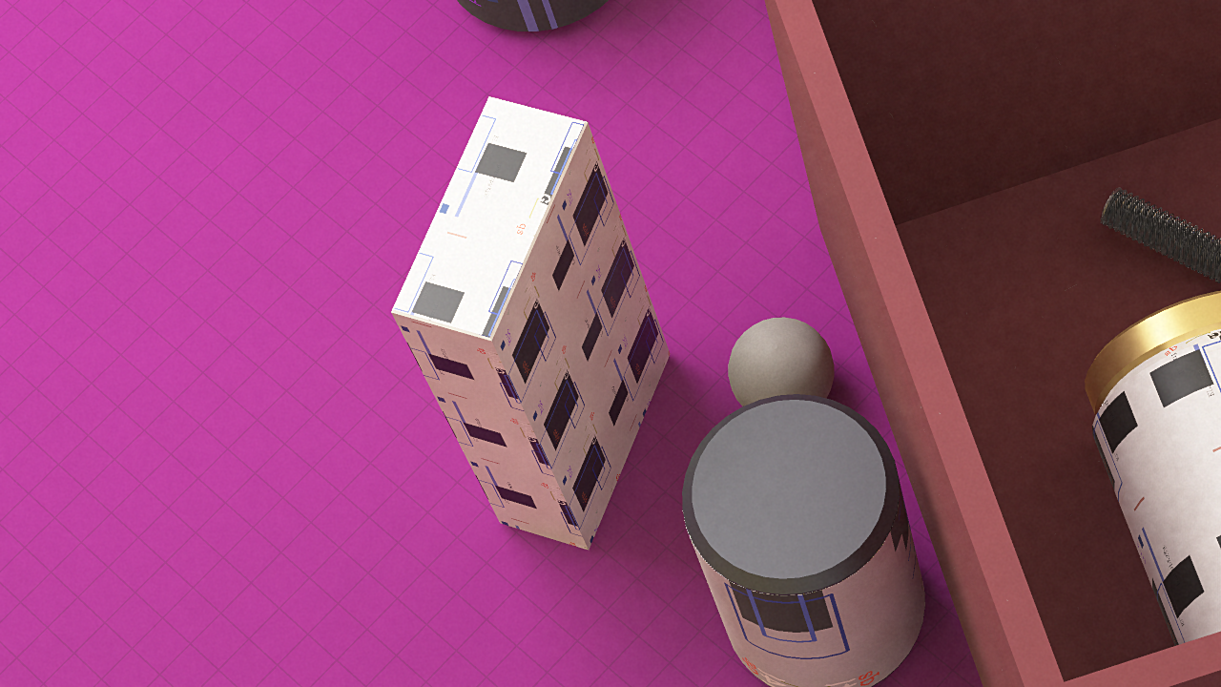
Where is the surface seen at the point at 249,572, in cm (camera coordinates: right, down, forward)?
(-13.8, 8.7, 122.1)

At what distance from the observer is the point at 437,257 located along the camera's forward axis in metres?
1.06

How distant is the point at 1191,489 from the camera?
3.543 feet

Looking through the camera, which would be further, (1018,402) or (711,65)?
(711,65)

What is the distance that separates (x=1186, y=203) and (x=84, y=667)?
0.46 m

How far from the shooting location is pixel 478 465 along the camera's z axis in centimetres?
116.0

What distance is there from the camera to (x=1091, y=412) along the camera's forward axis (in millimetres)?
1186

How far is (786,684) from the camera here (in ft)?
3.76

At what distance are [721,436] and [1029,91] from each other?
19.2cm

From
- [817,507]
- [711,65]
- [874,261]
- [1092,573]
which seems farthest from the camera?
[711,65]

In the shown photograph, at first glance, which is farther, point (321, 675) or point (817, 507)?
point (321, 675)

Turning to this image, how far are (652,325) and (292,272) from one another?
16.4 cm

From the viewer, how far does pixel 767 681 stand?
3.788 ft

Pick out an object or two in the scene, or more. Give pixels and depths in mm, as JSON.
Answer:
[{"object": "can", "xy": [805, 543], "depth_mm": 1066}]

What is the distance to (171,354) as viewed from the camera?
4.166 feet

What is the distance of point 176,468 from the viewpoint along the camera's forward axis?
4.089 feet

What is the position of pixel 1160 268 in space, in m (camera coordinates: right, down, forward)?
(0.208, -0.028, 1.207)

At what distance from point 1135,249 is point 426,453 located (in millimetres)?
282
